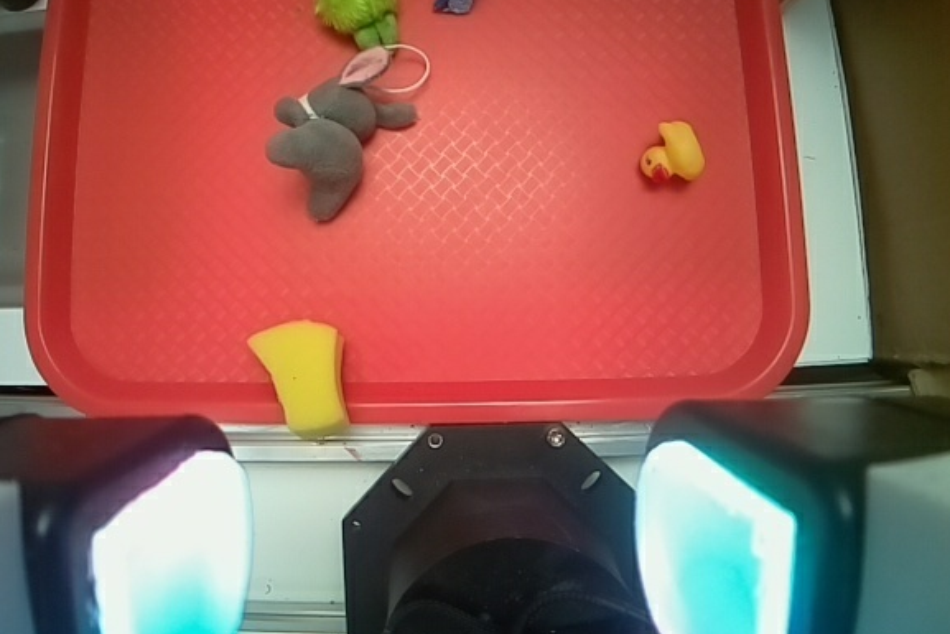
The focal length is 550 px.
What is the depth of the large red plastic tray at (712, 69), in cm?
30.2
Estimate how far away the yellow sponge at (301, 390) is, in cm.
26.3
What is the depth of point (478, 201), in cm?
29.7
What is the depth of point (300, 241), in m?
0.30
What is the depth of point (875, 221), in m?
0.29
